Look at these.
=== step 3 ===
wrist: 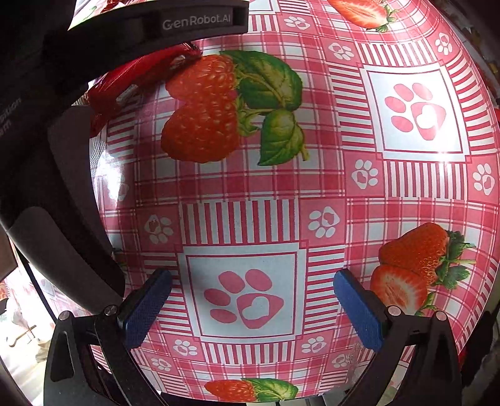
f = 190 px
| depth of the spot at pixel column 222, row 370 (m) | 0.180 |
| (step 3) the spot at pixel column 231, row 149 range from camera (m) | 0.155 |
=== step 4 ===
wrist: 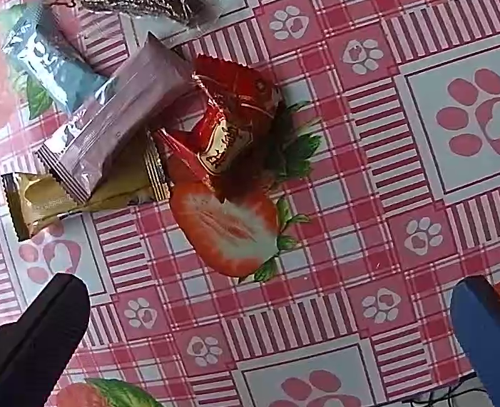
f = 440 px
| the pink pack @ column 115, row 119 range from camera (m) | 0.207 |
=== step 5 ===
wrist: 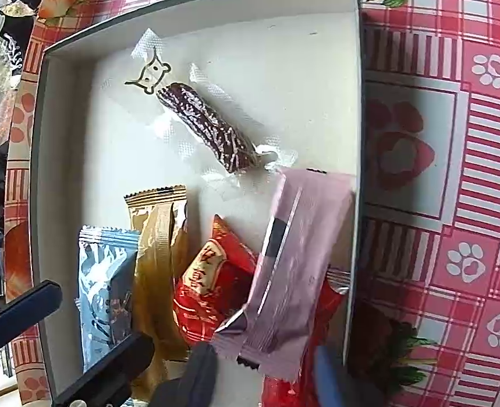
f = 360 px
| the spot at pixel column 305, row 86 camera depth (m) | 0.171 |
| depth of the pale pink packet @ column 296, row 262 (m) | 0.137 |
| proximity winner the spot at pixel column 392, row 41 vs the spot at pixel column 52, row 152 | spot at pixel column 392, row 41 |
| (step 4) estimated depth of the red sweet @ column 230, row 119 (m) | 0.189 |
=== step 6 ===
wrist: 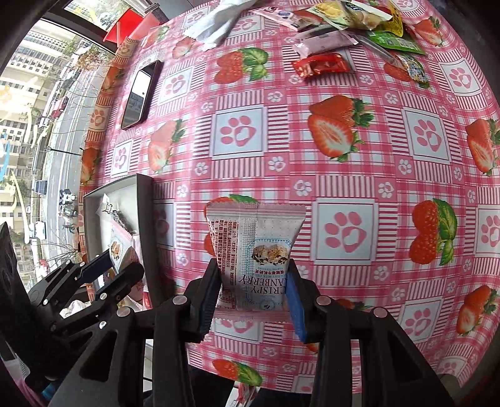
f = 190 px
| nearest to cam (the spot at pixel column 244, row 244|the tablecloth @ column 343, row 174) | spot at pixel column 244, row 244 |
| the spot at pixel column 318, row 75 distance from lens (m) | 0.193 |
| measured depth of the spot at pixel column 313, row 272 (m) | 0.198 |
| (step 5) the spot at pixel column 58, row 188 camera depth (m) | 0.231 |
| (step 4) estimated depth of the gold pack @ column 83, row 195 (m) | 0.218 |
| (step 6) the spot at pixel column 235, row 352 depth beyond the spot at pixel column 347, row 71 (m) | 0.047 |
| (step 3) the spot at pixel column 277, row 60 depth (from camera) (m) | 0.144 |
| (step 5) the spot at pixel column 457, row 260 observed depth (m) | 0.142 |
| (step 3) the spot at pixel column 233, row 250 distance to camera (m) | 0.165 |
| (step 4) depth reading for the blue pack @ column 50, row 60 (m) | 0.216 |
